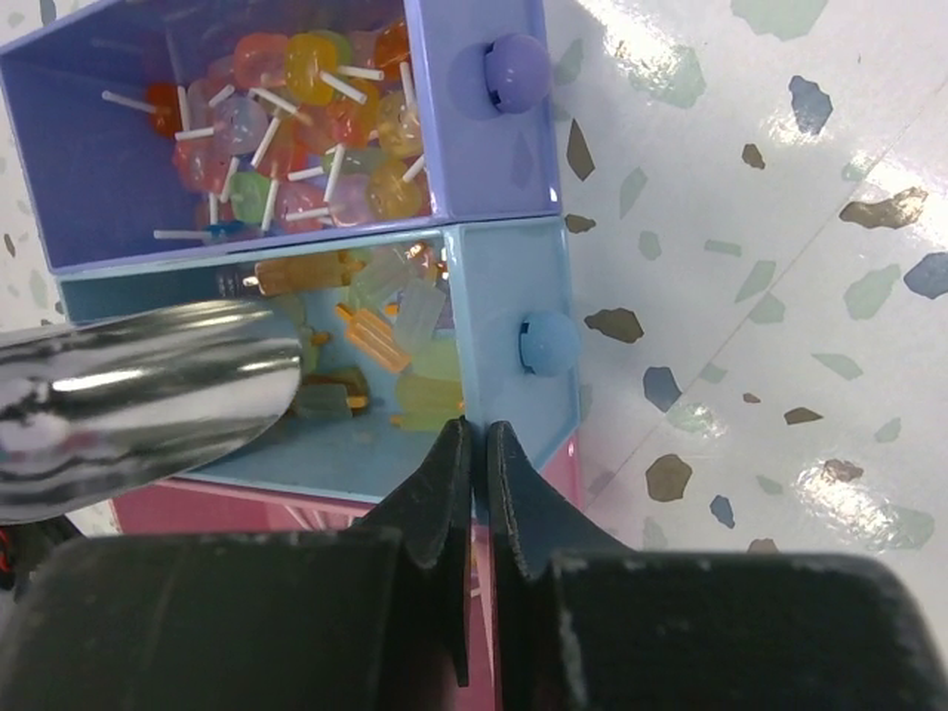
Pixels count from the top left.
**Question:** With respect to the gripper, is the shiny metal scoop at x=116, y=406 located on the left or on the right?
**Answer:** left

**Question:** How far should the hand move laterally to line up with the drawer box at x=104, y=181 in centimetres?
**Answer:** left: 14.4

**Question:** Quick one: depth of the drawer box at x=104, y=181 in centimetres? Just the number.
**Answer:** 21.9

